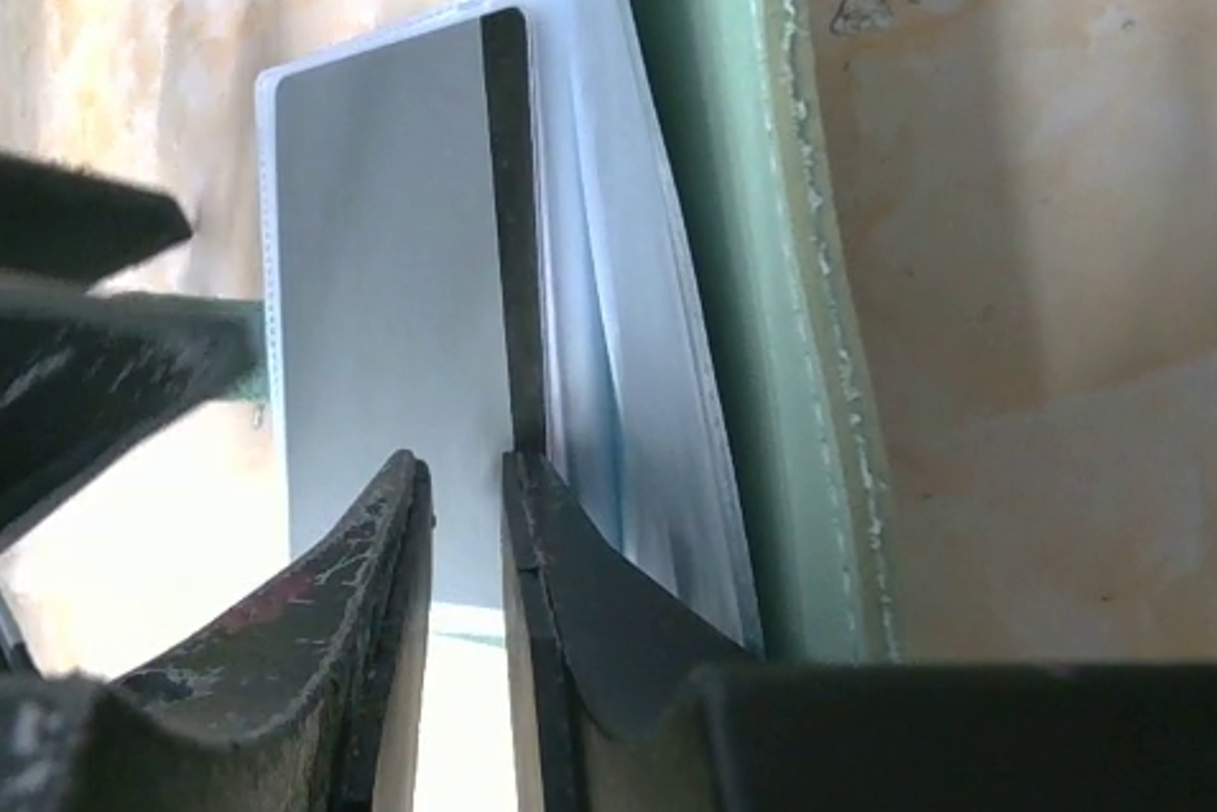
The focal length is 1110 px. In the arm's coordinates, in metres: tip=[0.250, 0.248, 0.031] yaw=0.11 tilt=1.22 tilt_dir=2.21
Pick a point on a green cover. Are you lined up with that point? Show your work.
Green cover: pixel (774, 254)
Going straight down, the gripper lands at: (593, 466)
Error right in the picture ≈ 0.059 m
Error up in the picture ≈ 0.023 m
Picture right, in the arm's axes = (cos(yaw), sin(yaw)) = (cos(0.11), sin(0.11)) = (0.994, 0.110)
Picture up, in the arm's axes = (-sin(yaw), cos(yaw)) = (-0.110, 0.994)
Move = error right × picture right + error up × picture up = 0.059 × (0.994, 0.110) + 0.023 × (-0.110, 0.994) = (0.056, 0.029) m
New position = tip + move = (0.250, 0.248) + (0.056, 0.029) = (0.306, 0.277) m
Distance to move = √(0.056² + 0.029²) = 0.063 m
Lined up (within 0.02 m)? 0.063 ≥ 0.02, so no
